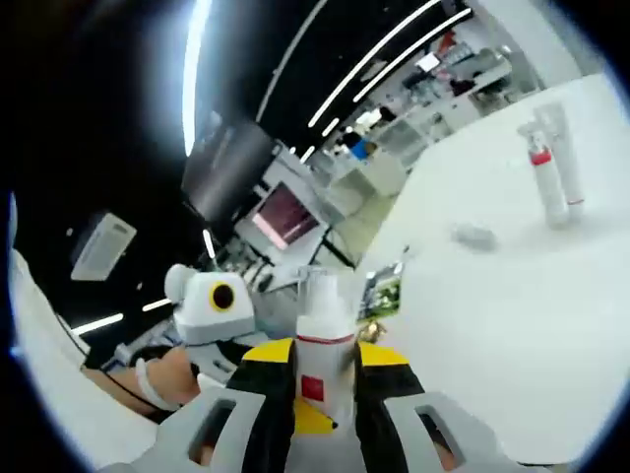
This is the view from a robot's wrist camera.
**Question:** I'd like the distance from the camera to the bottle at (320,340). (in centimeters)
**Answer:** 9.9 centimeters

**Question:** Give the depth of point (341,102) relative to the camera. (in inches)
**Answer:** 161.2 inches

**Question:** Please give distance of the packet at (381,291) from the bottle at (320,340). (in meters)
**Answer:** 0.390 meters

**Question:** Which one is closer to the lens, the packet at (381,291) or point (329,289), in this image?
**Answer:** point (329,289)

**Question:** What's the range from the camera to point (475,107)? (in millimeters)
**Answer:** 1400 millimeters

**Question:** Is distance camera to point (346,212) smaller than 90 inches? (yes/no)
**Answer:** no

